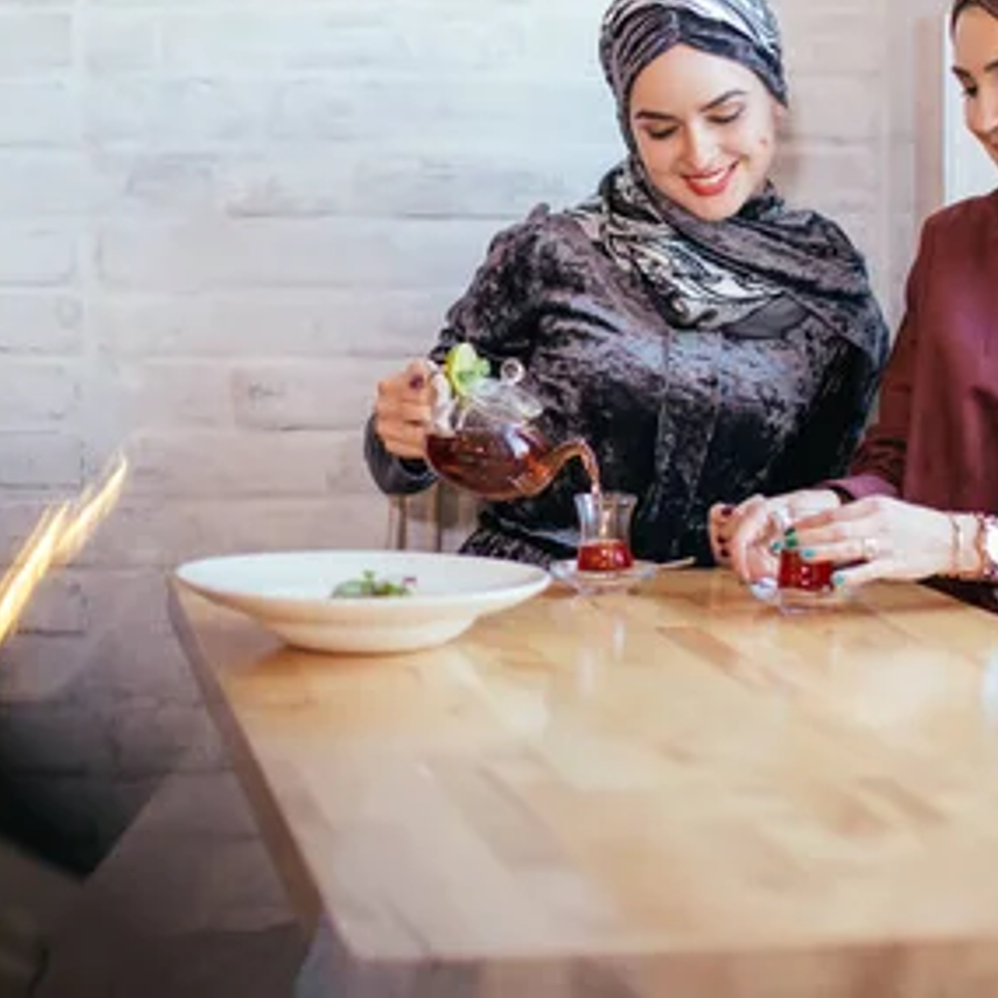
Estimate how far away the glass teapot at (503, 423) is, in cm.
200.4
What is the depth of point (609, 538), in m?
1.98
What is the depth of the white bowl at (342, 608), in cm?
167.1
